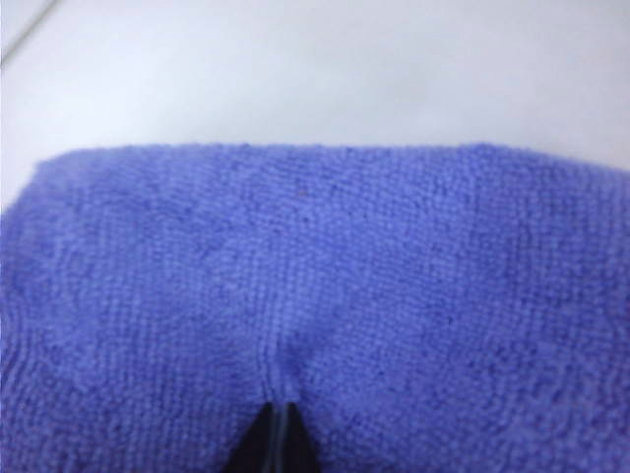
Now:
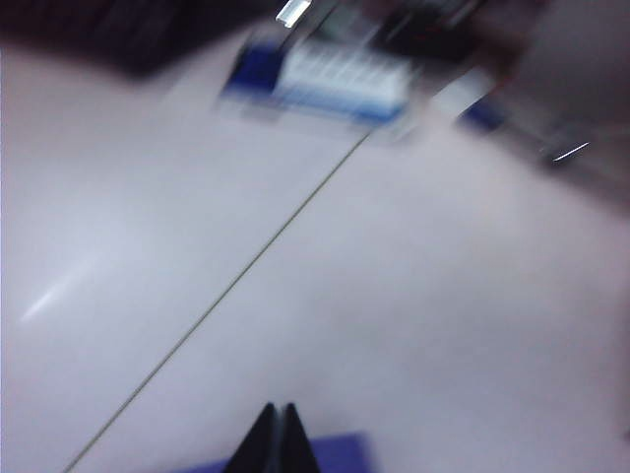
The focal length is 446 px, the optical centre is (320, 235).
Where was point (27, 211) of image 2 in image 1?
out of view
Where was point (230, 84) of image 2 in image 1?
out of view
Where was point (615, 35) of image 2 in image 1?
out of view
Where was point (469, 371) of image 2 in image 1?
out of view
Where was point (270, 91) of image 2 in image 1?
out of view
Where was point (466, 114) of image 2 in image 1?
out of view
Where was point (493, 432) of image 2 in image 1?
out of view
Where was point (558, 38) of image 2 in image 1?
out of view
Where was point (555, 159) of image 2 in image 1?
out of view
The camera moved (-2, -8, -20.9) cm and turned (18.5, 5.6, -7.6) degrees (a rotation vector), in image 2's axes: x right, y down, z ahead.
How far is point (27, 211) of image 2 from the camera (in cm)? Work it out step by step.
Same point in image 1: out of view, so can't triangulate
Depth ≈ 38.5 cm
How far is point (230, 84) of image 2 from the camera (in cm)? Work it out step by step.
Same point in image 1: out of view, so can't triangulate
Depth ≈ 47.2 cm
